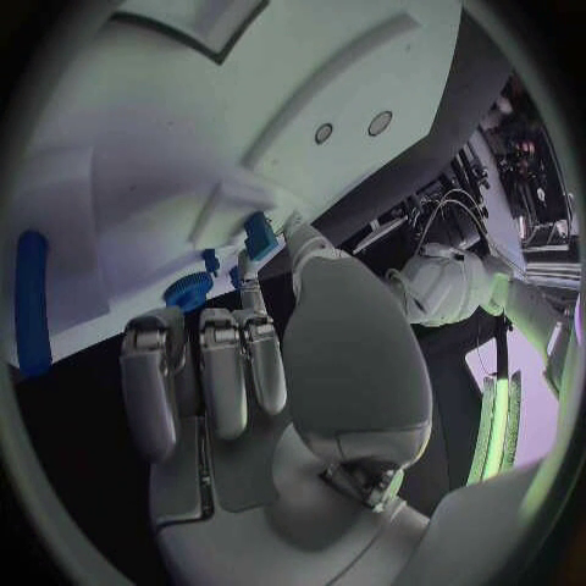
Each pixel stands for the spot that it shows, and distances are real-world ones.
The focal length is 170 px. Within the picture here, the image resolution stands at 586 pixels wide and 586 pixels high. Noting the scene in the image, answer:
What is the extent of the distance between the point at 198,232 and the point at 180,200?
0.095ft

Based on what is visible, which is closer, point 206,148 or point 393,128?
point 206,148

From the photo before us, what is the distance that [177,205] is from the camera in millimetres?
77

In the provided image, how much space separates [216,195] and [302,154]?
0.056m

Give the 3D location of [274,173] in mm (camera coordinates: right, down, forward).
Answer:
(-9, -60, 94)

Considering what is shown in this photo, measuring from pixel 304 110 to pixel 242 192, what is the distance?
0.054 meters

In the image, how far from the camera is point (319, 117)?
6.8 cm

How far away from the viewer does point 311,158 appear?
9.6cm

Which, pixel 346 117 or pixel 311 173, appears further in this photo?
pixel 311 173

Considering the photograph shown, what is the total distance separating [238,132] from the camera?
0.204 feet

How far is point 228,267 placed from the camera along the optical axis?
0.693ft

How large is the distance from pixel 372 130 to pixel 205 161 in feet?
0.378

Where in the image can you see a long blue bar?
(34, 302)

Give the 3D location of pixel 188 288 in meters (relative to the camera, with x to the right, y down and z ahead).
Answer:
(-0.107, -0.003, 0.159)

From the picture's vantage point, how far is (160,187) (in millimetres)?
61

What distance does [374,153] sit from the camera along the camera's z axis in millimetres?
123

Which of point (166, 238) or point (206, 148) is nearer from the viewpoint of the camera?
point (206, 148)

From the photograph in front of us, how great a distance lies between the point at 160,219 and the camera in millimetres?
75
